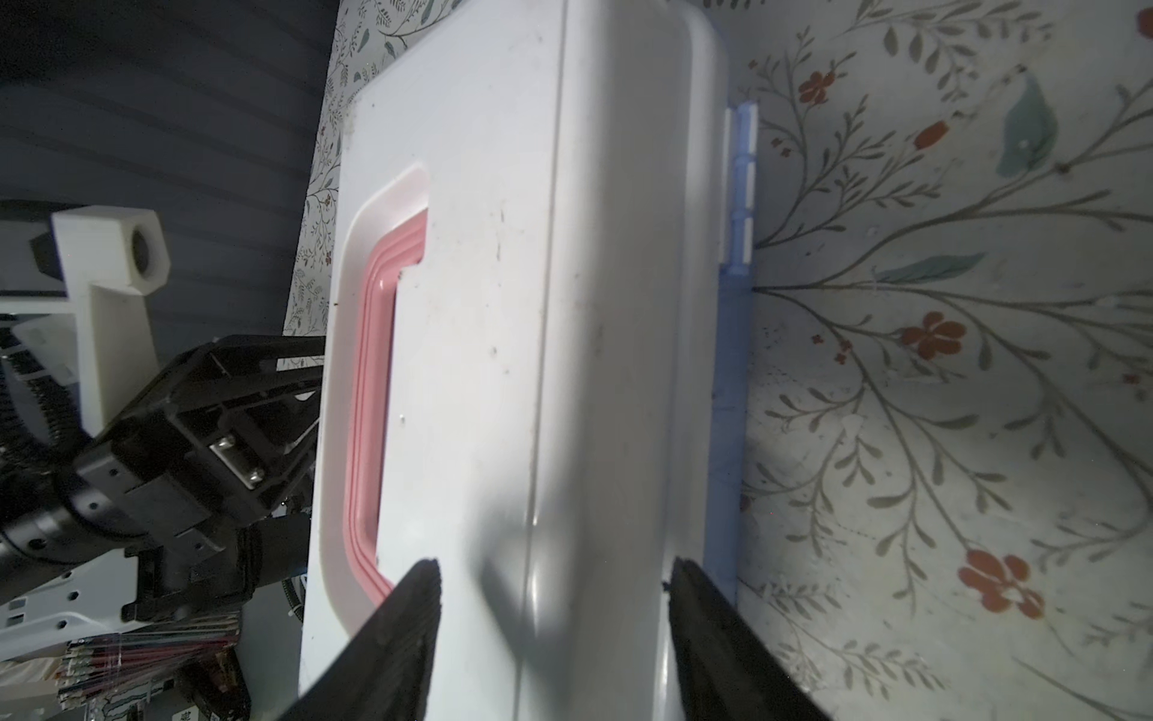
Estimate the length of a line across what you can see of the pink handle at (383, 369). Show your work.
Real size ≈ 12.0 cm
Edge pixels: (362, 589), (397, 227)
Size in pixels = √((397 - 362)² + (589 - 227)²) = 364 px
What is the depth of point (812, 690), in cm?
15.7
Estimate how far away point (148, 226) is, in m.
0.180
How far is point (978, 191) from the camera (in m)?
0.137
